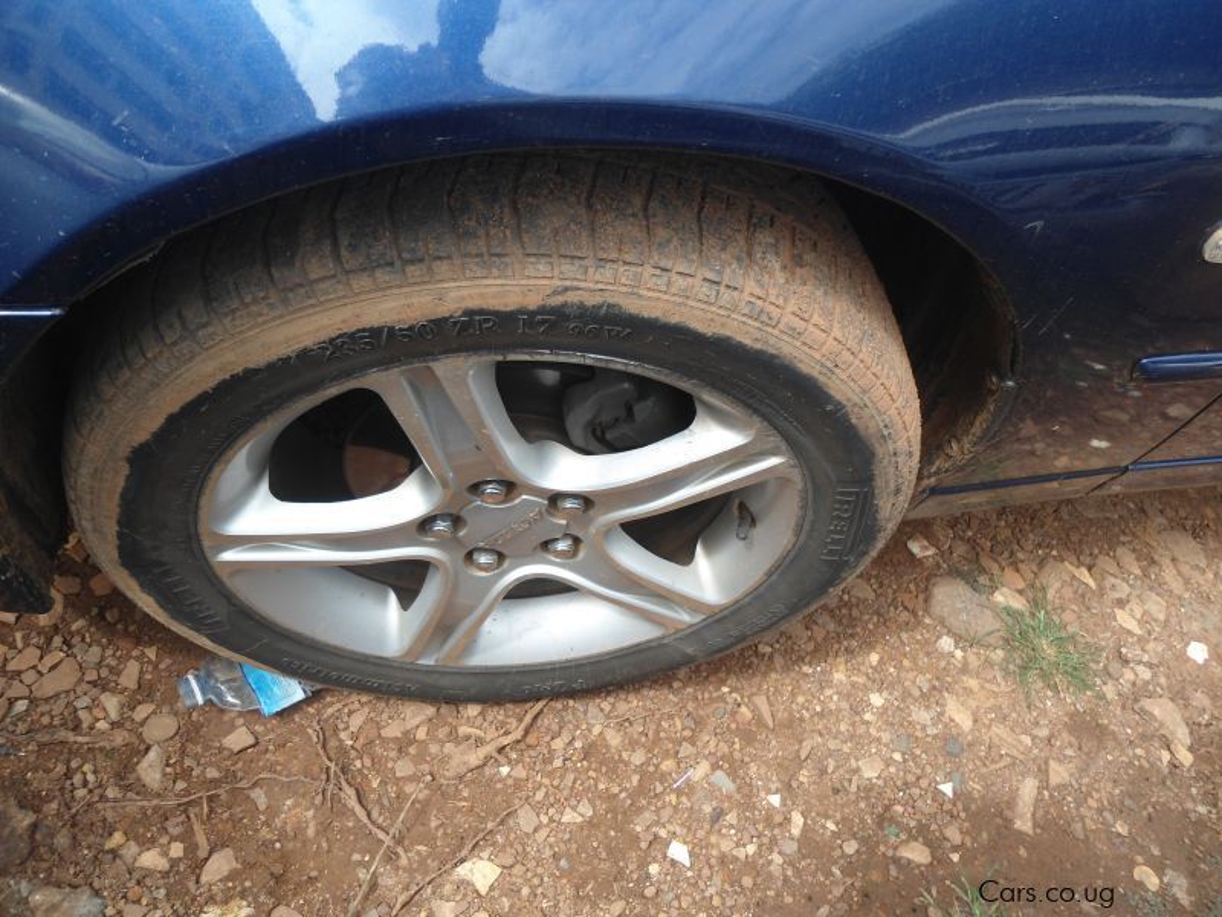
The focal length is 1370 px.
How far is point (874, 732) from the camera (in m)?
1.355
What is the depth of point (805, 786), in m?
1.312
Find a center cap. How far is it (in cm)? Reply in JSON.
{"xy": [509, 526], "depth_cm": 112.3}
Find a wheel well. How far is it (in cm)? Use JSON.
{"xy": [917, 295], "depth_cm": 114.1}
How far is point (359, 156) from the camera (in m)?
0.823
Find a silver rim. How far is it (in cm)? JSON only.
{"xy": [506, 529], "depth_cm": 112.5}
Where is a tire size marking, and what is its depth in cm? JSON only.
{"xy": [468, 330], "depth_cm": 93.4}
